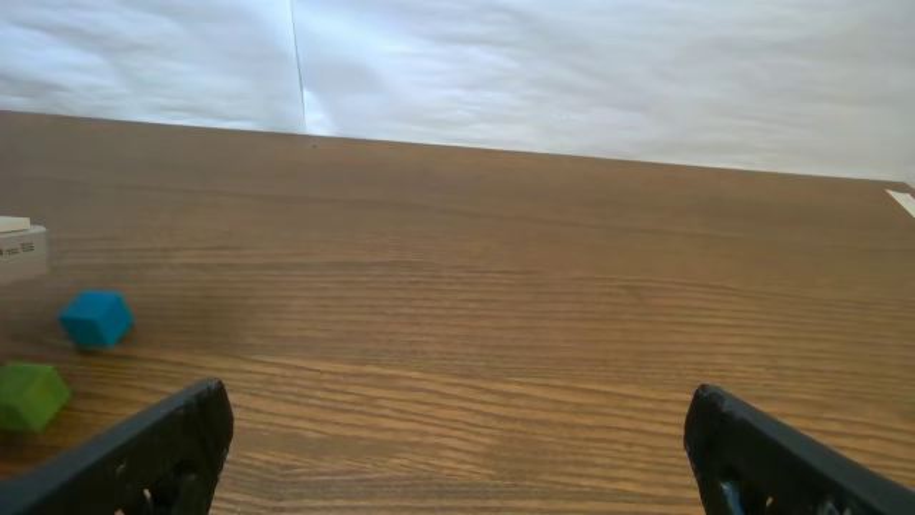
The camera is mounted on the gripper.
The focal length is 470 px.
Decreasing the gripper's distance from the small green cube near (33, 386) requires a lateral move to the left.
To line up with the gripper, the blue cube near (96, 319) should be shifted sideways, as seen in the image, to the right.
